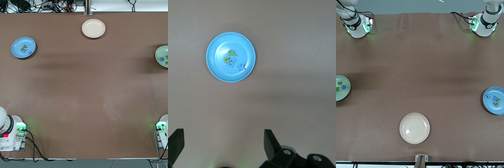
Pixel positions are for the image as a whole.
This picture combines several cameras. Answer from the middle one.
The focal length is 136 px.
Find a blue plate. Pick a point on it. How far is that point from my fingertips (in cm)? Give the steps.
Where the fingertips would meet: pixel (223, 136), depth ≈ 16.4 cm
Blue plate: pixel (220, 70), depth ≈ 57.8 cm
Forward = object depth - fingertip depth = 57.8 - 16.4 = 41.4 cm
Right of the fingertips ≈ -4.0 cm
Down from the fingertips ≈ -12.7 cm
Distance = √(forward² + right² + down²) = √(41.4² + (-4.0)² + (-12.7)²) = 43.5 cm
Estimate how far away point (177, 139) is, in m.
0.14
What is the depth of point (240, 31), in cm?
55.0
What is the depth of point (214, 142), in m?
0.66
